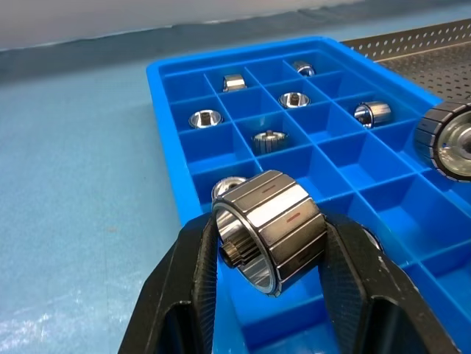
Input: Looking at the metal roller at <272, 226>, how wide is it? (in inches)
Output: 1.3
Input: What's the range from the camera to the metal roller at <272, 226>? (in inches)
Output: 3.0
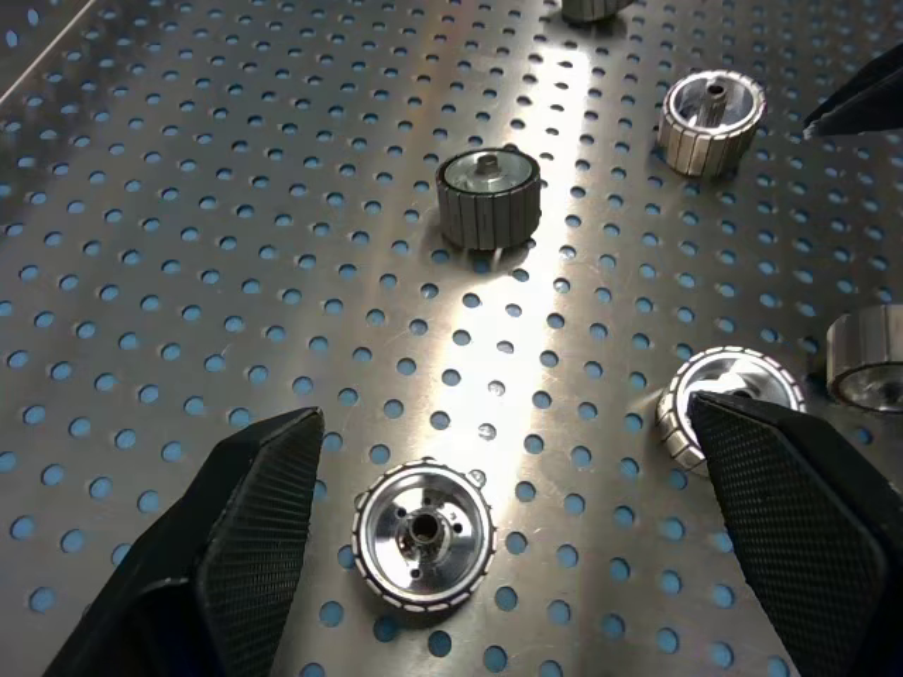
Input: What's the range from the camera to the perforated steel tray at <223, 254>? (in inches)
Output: 8.6
